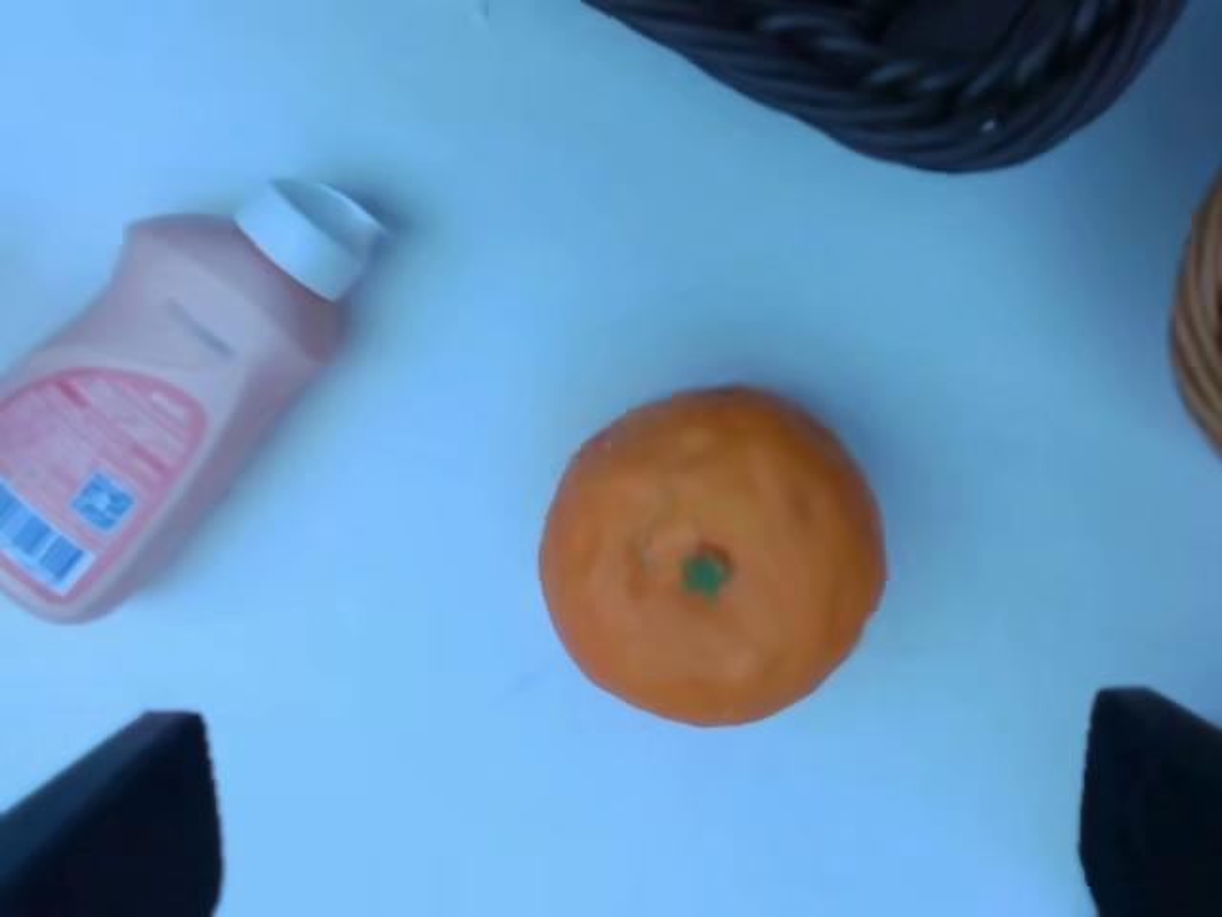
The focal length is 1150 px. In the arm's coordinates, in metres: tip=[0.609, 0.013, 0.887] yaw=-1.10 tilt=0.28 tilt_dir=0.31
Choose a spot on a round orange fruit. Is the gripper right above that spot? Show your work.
Round orange fruit: at (711, 554)
Spot straight below the gripper: (606, 561)
Gap right in the image ≈ 0.020 m
Gap up in the image ≈ 0.001 m
Image right, in the arm's axes = (cos(yaw), sin(yaw)) = (cos(-1.10), sin(-1.10)) = (0.454, -0.891)
Image up, in the arm's axes = (-sin(yaw), cos(yaw)) = (0.891, 0.454)
Move = gap right × image right + gap up × image up = 0.020 × (0.454, -0.891) + 0.001 × (0.891, 0.454) = (0.010, -0.017) m
Goal = tip + move = (0.609, 0.013) + (0.010, -0.017) = (0.619, -0.004) m
Length of the move = √(0.010² + (-0.017)²) = 0.01972 m
Lined up (within 0.02 m)? 0.01972 < 0.02, so yes
